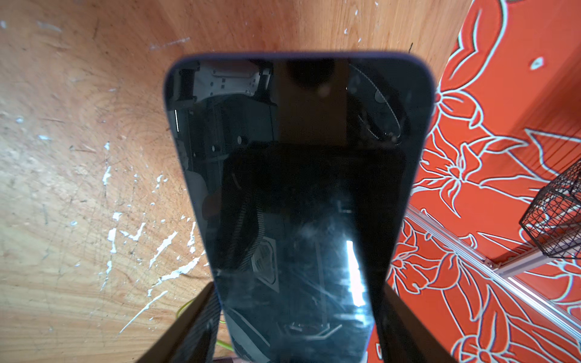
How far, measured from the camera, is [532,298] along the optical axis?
25.59 inches

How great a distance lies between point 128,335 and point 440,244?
3.108 ft

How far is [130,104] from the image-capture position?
4.45 inches

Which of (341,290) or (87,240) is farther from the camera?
(87,240)

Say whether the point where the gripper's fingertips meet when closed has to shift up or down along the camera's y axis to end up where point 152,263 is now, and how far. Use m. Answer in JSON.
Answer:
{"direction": "down", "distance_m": 0.023}

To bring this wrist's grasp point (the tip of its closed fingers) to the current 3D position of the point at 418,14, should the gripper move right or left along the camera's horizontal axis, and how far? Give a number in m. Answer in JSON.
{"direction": "right", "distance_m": 0.164}

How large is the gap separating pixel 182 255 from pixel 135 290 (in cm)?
4.5

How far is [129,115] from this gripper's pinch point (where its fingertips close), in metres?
0.126

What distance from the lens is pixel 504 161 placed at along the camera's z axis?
0.494 m

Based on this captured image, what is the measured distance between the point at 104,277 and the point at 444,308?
90.4 centimetres

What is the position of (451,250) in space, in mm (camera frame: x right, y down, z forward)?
(600, 265, 775)

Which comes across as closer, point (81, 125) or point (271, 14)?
point (81, 125)

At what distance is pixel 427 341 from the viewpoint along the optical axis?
2.14 inches

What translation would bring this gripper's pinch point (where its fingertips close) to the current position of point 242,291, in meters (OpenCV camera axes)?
(-0.022, -0.004, -0.007)

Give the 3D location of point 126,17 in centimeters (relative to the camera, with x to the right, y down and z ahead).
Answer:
(-7.8, -7.0, 9.5)

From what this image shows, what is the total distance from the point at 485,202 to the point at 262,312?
2.514 ft

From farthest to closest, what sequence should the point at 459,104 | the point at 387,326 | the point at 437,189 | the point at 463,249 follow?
the point at 463,249, the point at 437,189, the point at 459,104, the point at 387,326

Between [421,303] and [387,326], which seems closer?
[387,326]

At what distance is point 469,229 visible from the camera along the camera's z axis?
2.294ft

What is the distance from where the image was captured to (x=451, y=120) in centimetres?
52.2

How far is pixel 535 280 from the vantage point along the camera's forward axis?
2.078ft

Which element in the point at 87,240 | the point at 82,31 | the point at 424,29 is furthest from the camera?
the point at 424,29

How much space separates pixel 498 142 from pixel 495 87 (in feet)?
0.433

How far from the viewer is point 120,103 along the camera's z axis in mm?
110

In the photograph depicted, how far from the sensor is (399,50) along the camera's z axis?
28.0 cm

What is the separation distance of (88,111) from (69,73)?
0.67 inches

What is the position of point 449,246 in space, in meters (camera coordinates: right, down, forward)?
(0.599, 0.254, 0.783)
